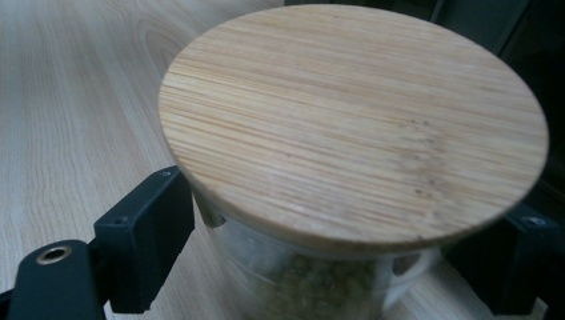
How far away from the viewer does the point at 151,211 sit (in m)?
0.068

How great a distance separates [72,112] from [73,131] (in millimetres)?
22

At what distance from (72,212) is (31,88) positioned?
0.143 m

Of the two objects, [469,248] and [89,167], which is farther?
[89,167]

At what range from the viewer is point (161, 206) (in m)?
0.073

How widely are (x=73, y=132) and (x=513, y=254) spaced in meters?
0.237

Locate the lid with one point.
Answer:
[353, 120]

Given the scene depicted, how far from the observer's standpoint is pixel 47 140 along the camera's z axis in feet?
0.625

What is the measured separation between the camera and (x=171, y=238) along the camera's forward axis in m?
0.077

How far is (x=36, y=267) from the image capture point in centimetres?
5.5

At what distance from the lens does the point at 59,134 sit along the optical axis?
0.195 metres

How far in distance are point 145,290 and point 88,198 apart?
0.402 ft

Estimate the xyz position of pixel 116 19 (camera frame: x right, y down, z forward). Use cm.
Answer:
(-18.3, -15.6, 31.8)

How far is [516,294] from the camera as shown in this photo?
0.206 ft

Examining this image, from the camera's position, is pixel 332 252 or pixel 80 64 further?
pixel 80 64

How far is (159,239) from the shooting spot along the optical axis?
0.071 meters

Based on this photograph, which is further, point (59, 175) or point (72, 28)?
point (72, 28)

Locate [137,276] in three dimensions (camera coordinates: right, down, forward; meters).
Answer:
(-0.032, 0.026, 0.063)
